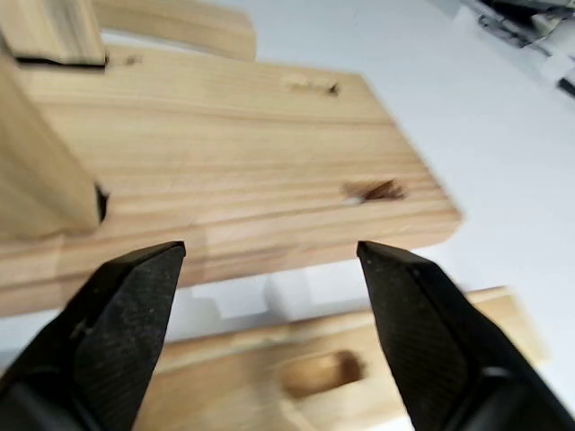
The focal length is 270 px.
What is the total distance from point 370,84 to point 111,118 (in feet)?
0.617

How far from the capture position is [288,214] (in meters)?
0.130

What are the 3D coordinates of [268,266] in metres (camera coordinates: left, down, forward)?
(0.007, 0.016, 0.127)

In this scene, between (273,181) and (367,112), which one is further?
(367,112)

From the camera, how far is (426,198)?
159mm

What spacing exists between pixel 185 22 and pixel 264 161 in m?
0.152

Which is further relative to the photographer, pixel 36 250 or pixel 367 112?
pixel 367 112

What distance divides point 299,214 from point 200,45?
0.181m

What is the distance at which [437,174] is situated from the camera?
19.7cm

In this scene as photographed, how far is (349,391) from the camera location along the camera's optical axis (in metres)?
0.100

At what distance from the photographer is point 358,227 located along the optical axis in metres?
0.139

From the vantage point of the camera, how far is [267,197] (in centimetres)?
13.3

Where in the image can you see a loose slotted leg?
(333, 376)

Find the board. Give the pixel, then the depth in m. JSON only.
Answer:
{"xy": [225, 153], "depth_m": 0.142}

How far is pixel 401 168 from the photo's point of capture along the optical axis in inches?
6.71

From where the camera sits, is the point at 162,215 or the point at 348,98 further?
the point at 348,98

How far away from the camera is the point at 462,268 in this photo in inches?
6.02

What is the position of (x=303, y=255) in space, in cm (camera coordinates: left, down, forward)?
(-1.0, 1.2, 13.1)

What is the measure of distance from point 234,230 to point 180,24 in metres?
0.191
